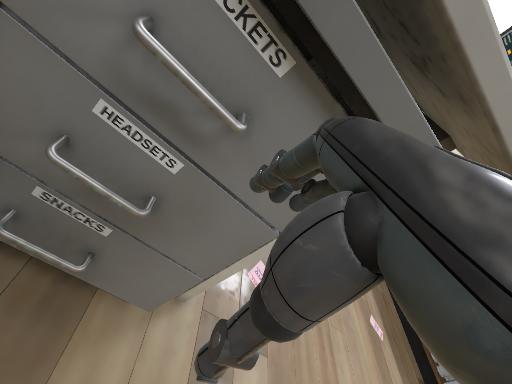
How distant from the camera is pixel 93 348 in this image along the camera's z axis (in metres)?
0.546

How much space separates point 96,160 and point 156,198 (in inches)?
3.30

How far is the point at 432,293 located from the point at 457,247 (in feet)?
0.037

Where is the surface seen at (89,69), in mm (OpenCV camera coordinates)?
(-163, -120, 273)

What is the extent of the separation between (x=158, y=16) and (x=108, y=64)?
70mm

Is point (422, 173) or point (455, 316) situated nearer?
point (455, 316)

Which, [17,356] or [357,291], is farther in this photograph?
[17,356]

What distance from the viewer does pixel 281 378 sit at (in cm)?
87.7

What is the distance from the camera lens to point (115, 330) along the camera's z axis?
1.944 ft

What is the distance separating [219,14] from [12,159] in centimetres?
30.6

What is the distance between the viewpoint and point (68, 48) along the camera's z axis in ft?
0.861

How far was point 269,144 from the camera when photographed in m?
0.317

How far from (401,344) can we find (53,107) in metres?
2.247

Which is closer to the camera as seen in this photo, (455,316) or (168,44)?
(455,316)

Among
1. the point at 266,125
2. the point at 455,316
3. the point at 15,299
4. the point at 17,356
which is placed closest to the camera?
the point at 455,316

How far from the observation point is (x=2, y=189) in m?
0.371

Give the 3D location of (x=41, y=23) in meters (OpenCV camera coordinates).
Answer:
(-0.193, -0.151, 0.250)

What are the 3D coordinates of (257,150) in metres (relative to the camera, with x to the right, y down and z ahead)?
(0.002, -0.048, 0.323)

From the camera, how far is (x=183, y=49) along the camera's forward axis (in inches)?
10.23

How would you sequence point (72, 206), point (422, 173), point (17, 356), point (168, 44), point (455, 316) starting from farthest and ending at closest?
point (17, 356) → point (72, 206) → point (168, 44) → point (422, 173) → point (455, 316)

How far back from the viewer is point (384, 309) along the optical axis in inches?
77.92

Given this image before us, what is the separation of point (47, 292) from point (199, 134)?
0.483m

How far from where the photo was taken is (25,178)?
358mm
